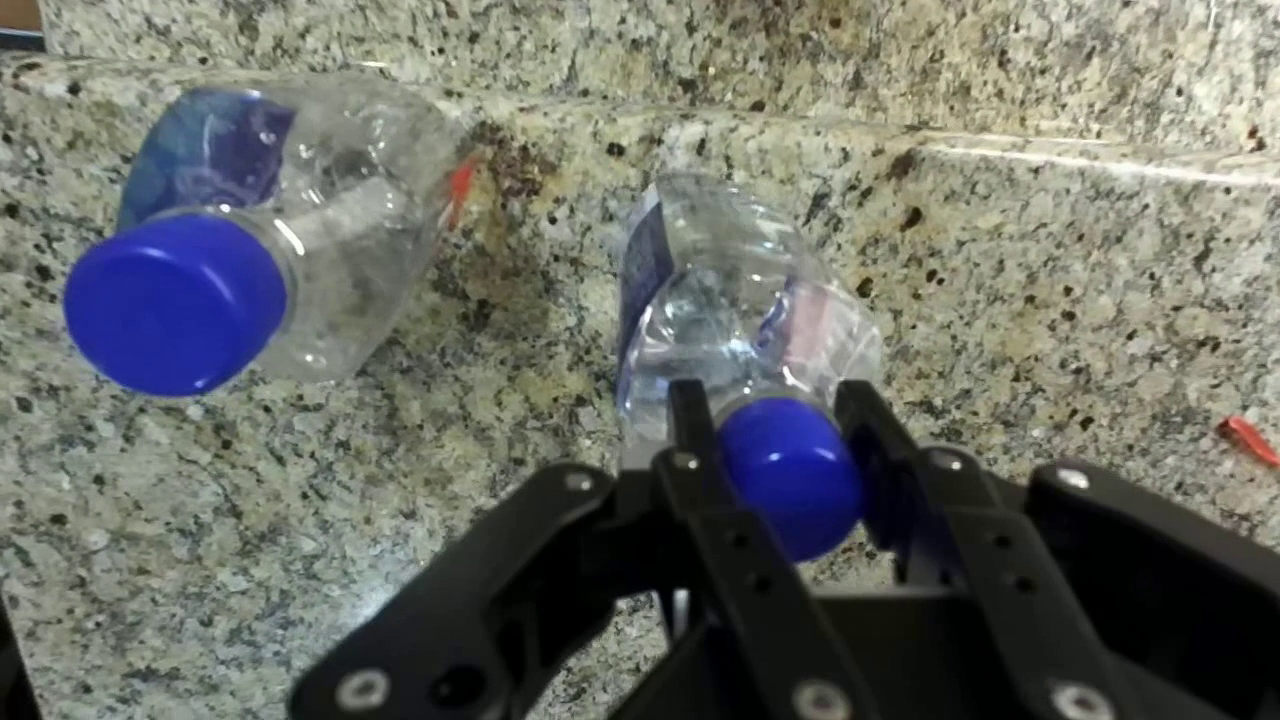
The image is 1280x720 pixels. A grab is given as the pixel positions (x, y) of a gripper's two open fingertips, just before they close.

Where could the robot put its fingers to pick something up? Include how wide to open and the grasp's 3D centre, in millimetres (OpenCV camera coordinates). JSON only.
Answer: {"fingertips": [[107, 139], [391, 373]], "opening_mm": 69, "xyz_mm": [-80, -20, 152]}

